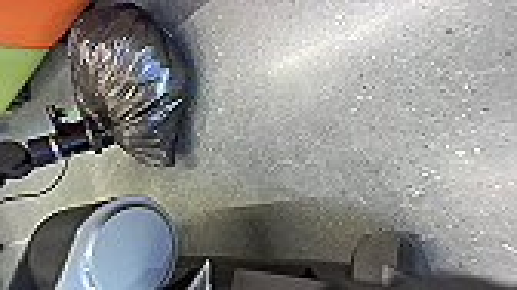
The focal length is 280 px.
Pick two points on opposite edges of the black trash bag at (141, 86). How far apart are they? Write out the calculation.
Physical size: about 23.0 cm
Edge pixels: (75, 86), (183, 86)
Size in the image = 183 - 75 = 108 px
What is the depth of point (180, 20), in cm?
59.2
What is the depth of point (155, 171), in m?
0.724
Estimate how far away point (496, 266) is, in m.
0.344
